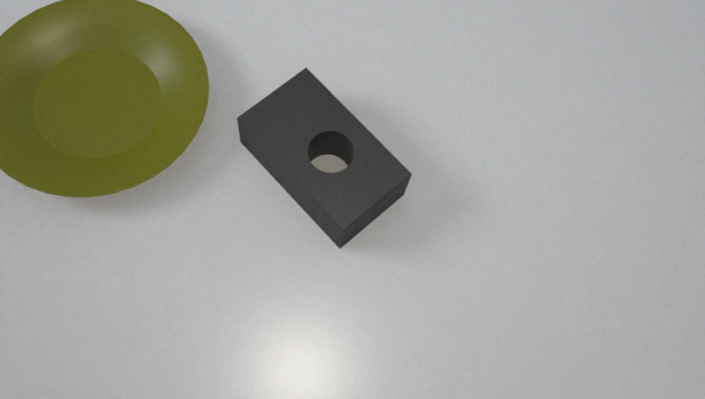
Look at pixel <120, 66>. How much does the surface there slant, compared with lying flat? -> 0°
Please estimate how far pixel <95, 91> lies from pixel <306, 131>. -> 0.145 m
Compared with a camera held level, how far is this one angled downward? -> 68°
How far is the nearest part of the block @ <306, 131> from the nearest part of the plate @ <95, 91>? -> 0.023 m
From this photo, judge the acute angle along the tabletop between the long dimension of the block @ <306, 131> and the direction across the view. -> 47°
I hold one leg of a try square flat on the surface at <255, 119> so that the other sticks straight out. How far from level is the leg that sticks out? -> 90°
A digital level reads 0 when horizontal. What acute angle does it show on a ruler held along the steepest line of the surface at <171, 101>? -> 29°
